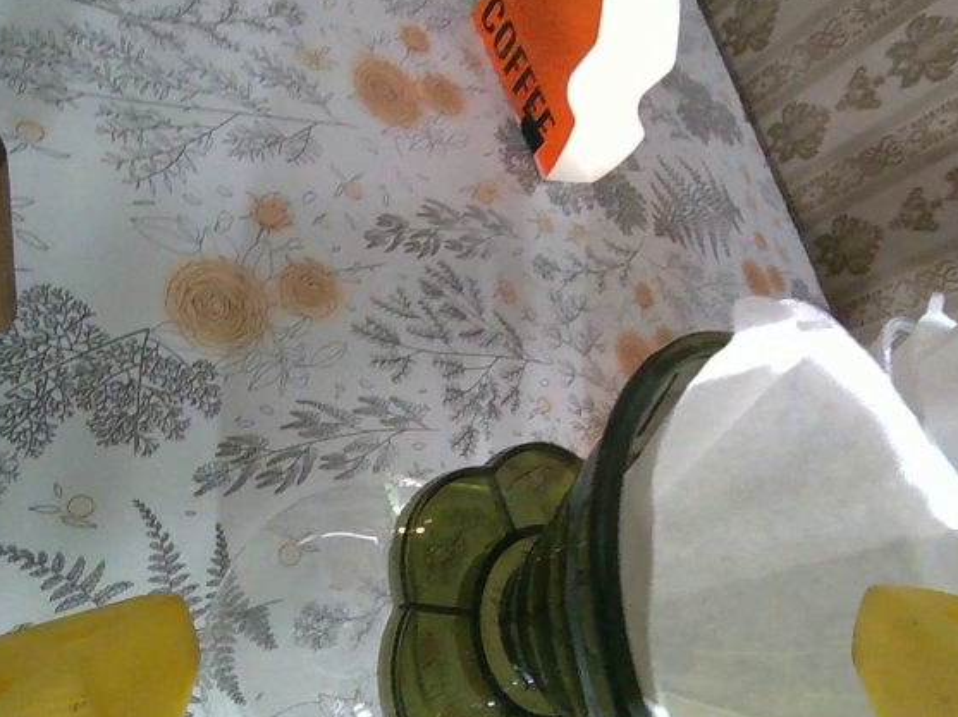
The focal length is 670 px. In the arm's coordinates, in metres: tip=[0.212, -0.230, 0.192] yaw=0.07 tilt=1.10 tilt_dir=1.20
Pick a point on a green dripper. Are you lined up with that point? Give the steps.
Green dripper: at (508, 652)
Going straight down, the gripper lands at: (172, 683)
Gap right in the picture ≈ 0.045 m
Gap up in the picture ≈ 0.003 m
Picture right, in the arm's axes = (cos(yaw), sin(yaw)) = (cos(0.07), sin(0.07)) = (0.998, 0.070)
Picture up, in the arm's axes = (-sin(yaw), cos(yaw)) = (-0.070, 0.998)
Move = gap right · picture right + gap up · picture up = 0.045 · (0.998, 0.070) + 0.003 · (-0.070, 0.998) = (0.045, 0.006) m
Target = tip + move = (0.212, -0.230) + (0.045, 0.006) = (0.257, -0.224) m
Length of the move = √(0.045² + 0.006²) = 0.045 m
Lined up (within 0.02 m)? 0.045 ≥ 0.02, so no
